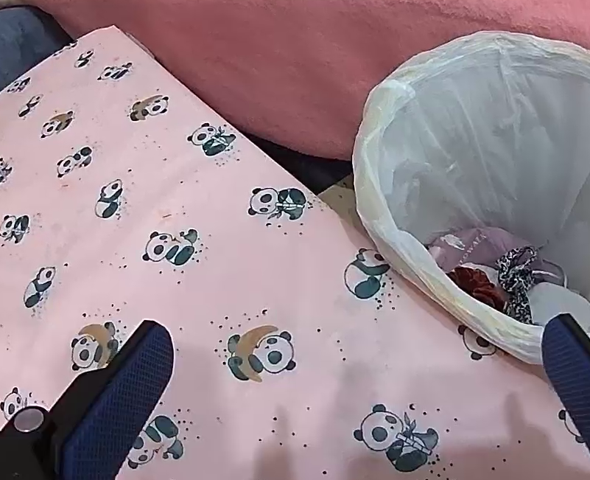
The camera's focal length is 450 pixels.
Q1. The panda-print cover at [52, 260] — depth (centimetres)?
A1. 28 centimetres.

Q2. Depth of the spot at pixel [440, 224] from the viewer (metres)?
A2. 0.42 metres or so.

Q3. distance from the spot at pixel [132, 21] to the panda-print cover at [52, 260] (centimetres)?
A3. Best guess: 36 centimetres.

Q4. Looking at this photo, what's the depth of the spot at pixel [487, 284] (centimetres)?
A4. Close to 37 centimetres.

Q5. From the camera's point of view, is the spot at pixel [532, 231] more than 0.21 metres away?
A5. yes

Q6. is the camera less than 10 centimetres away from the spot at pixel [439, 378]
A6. no

